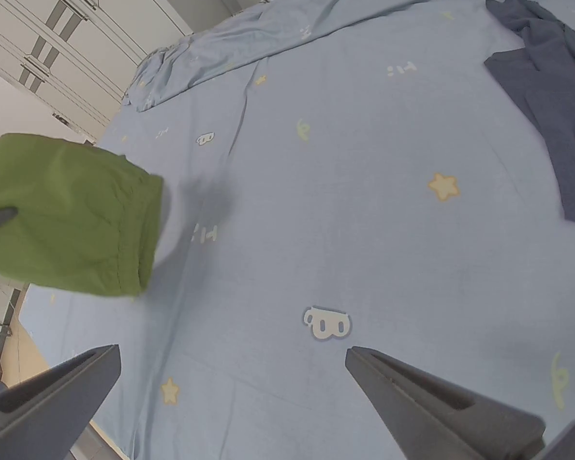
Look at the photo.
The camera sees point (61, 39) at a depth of 88.1 centimetres.
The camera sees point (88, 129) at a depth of 169.4 centimetres.
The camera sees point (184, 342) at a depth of 31.0 centimetres.
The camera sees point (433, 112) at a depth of 32.0 centimetres.
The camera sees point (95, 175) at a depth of 26.1 centimetres.
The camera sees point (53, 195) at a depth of 22.8 centimetres.
